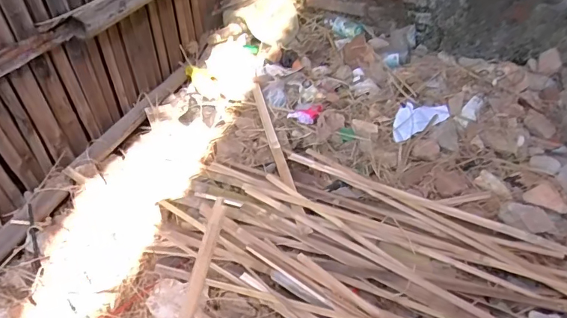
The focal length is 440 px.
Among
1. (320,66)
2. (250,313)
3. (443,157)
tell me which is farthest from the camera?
(320,66)

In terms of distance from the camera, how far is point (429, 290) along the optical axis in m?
0.79

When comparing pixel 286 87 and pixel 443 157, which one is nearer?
pixel 443 157

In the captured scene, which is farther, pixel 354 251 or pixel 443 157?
pixel 443 157

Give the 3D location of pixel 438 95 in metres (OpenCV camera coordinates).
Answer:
(0.446, -0.182, 1.259)

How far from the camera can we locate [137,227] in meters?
0.96

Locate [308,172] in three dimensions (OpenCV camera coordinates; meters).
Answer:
(0.061, 0.034, 1.061)

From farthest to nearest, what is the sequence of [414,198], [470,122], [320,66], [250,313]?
[320,66], [470,122], [414,198], [250,313]

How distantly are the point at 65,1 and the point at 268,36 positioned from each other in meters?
0.65

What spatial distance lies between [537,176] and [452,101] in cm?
32.4

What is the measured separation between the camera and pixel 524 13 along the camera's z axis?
4.426 feet

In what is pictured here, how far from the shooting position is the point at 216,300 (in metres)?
0.81

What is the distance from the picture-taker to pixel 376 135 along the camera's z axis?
3.656ft

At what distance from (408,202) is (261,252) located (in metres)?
0.34

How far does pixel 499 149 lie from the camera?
43.54 inches

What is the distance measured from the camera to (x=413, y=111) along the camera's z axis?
1.18m

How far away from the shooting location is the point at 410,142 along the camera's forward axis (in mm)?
1108

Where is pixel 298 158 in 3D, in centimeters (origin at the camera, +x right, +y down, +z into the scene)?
(3.6, -0.1, 103.2)

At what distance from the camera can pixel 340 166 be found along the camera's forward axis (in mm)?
1031

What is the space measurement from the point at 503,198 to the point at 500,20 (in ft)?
2.20

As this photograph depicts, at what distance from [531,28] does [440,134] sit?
0.56m

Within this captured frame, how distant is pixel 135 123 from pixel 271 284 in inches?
23.57

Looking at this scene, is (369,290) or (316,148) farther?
(316,148)
